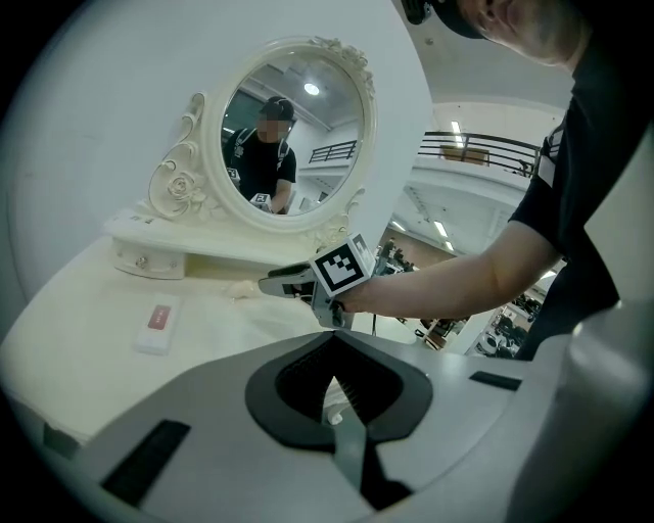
So how far is point <404, 285> from point <438, 240> (cm)? Leave out the unit. 477.8
For the log: distance between point <347, 205> and point <462, 180> (cm)? Leave out the unit. 264.0
What's the range from the camera to point <404, 285> (cm)? Leave out the unit. 22.0
Please determine how far apart point <273, 310> and point <315, 204> are. Use cm. Leave out the unit. 38.9
Point <191, 317> vs point <347, 205>: is the first one nearer the camera? Reply YES or NO. YES
Is it more than 21 centimetres from the camera to point <273, 310>? Reply YES or NO. YES
